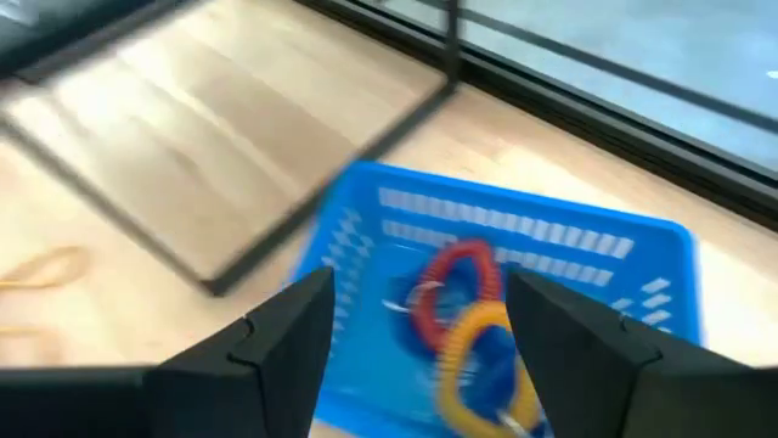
gripper moves left: farther from the red coil at x=452, y=286? (yes/no) Answer: Yes.
What's the vertical direction in the image for the gripper to approach the yellow coil at x=480, y=354? Answer: Down.
For alignment with the gripper, which side of the frame should the blue basket at x=511, y=245 be shifted toward? Answer: Left.
Using the yellow coil at x=480, y=354 as the anchor, which vertical direction in the image is the red coil at x=452, y=286? Answer up or down. Answer: Up.
In this wrist camera shot, should the yellow coil at x=480, y=354 be moved to the right or to the left to line up with the gripper? Answer: Left.
